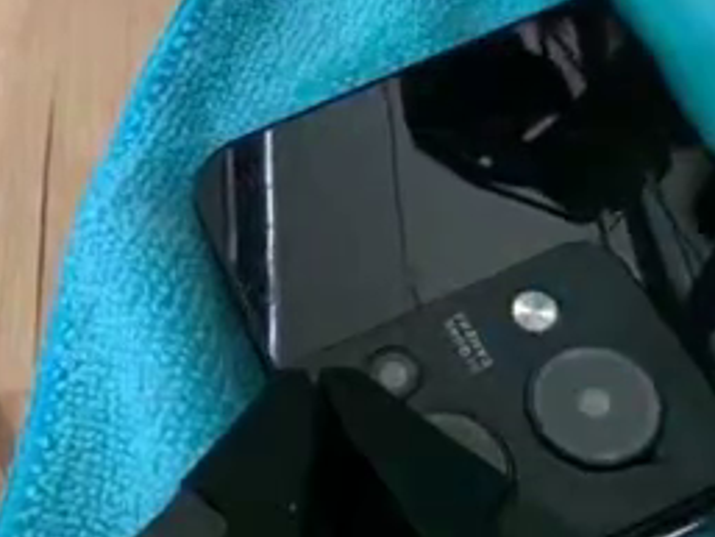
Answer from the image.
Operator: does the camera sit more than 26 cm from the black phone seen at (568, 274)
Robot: No.
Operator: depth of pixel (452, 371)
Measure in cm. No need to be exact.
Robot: I'd estimate 11 cm.
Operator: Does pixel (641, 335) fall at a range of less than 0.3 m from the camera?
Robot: Yes.
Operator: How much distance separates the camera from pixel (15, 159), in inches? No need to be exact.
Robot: Somewhere near 5 in.
